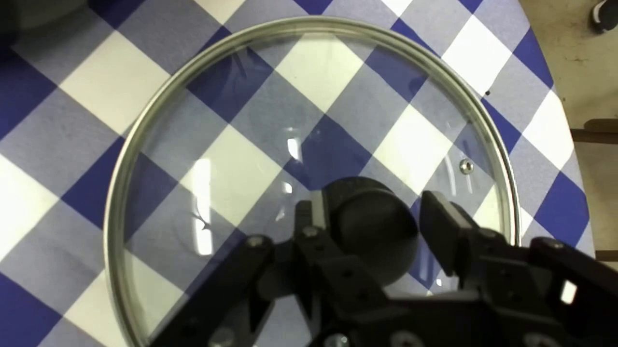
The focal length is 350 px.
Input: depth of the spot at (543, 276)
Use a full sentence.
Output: The depth of the spot at (543, 276) is 116 millimetres.
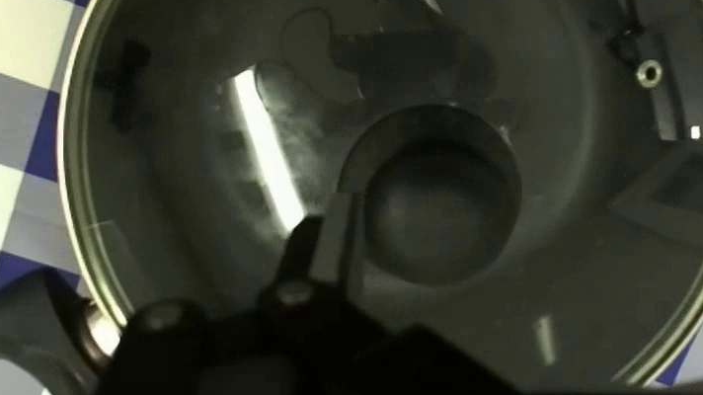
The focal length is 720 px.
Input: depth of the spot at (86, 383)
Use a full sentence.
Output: The depth of the spot at (86, 383) is 274 millimetres.
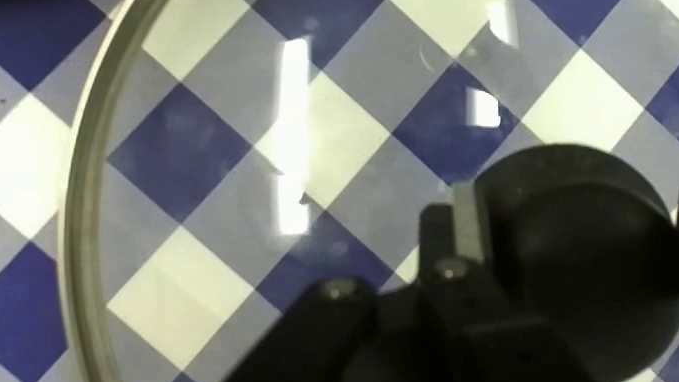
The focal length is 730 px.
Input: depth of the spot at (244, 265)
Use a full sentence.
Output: The depth of the spot at (244, 265) is 315 millimetres.
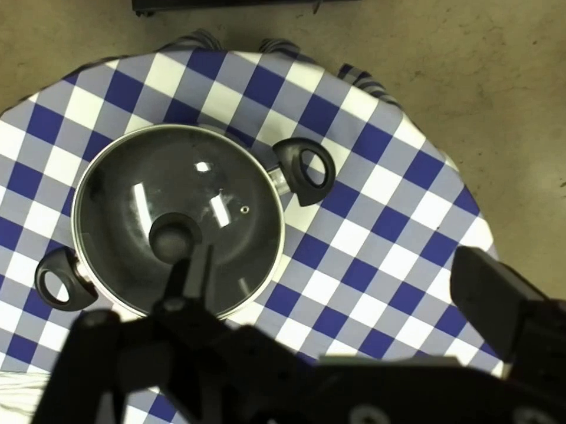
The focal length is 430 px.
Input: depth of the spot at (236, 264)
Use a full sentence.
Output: The depth of the spot at (236, 264) is 584 millimetres.
